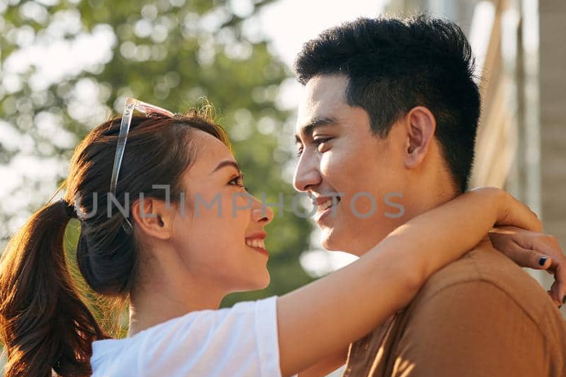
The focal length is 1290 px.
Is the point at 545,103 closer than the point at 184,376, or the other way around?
the point at 184,376

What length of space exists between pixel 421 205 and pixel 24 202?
1841cm

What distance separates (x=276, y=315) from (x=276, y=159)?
2620 cm

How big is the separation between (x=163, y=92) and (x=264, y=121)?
1083 centimetres

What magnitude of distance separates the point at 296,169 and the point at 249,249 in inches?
8.7

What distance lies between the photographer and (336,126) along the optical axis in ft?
9.26

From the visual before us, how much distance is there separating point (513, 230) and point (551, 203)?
5.88m

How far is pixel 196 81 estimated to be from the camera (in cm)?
1784

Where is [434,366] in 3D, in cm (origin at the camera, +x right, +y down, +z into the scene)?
(25, 30, 218)

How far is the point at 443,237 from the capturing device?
2.41 meters

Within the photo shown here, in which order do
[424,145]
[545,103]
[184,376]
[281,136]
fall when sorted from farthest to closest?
1. [281,136]
2. [545,103]
3. [424,145]
4. [184,376]

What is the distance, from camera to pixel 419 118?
2.78m

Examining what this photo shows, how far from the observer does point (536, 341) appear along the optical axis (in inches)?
88.3

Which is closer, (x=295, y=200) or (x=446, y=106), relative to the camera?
(x=446, y=106)

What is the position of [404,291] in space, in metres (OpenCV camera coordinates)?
(0.22, 0.19, 2.34)

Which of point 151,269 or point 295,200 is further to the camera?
point 295,200

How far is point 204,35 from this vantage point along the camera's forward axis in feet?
63.8

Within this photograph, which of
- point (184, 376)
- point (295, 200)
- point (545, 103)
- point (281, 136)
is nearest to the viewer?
point (184, 376)

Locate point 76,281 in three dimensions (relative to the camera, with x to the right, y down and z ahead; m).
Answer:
(-0.53, 0.24, 3.28)

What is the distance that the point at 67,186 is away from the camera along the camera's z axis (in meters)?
3.24

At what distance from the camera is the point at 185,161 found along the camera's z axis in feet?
9.75

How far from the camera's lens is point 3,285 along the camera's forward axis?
10.6 ft

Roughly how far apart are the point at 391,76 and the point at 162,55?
16.7 metres
